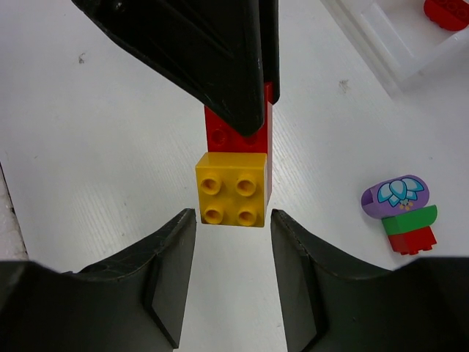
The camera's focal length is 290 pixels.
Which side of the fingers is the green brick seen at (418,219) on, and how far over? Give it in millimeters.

Right 195 millimeters

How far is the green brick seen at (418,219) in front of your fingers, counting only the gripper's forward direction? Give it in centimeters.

~8.1 centimeters

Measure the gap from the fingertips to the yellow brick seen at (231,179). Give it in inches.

~1.1 inches

